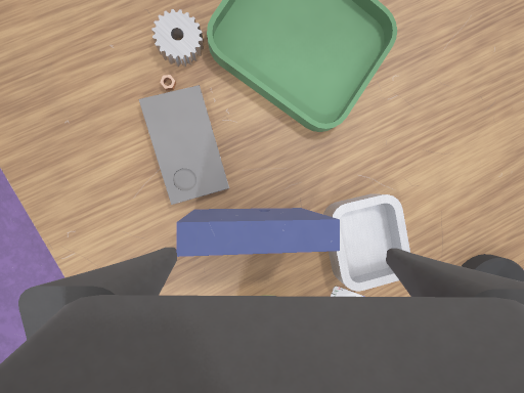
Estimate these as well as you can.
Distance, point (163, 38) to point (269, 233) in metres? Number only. 0.213
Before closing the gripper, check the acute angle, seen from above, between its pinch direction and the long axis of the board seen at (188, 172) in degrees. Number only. 74
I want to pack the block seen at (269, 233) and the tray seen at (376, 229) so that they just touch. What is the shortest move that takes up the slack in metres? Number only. 0.024
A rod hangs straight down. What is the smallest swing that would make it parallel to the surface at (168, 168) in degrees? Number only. 90
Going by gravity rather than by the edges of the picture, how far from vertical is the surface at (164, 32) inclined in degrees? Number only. 90
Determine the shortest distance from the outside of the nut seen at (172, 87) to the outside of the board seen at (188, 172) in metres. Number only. 0.005
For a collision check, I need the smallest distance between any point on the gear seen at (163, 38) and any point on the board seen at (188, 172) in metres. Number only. 0.025
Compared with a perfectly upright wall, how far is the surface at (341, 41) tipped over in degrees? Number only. 90
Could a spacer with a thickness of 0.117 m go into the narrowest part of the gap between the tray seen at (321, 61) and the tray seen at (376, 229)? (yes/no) no
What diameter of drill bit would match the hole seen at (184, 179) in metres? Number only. 0.023
